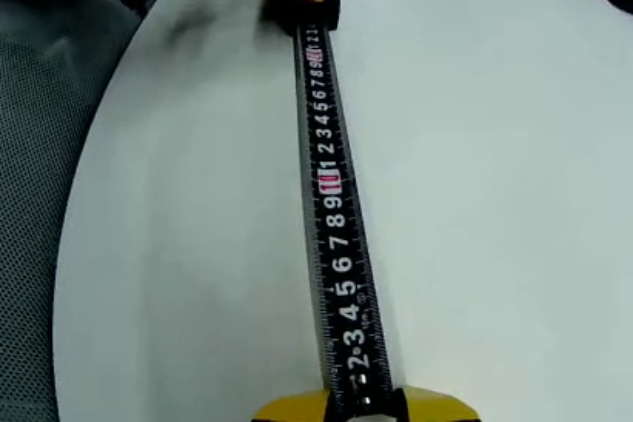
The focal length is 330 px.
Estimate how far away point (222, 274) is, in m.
0.15
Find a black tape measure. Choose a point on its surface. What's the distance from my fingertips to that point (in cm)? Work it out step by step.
Where the fingertips would meet: pixel (364, 385), depth ≈ 12.5 cm
Black tape measure: pixel (345, 298), depth ≈ 12.6 cm
Ahead = object depth - fingertip depth = 12.6 - 12.5 = 0.1 cm
Right of the fingertips ≈ -0.8 cm
Down from the fingertips ≈ -3.8 cm
Distance = √(ahead² + right² + down²) = √(0.1² + (-0.8)² + (-3.8)²) = 3.9 cm
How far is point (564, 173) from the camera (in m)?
0.16
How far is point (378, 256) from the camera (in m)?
0.15
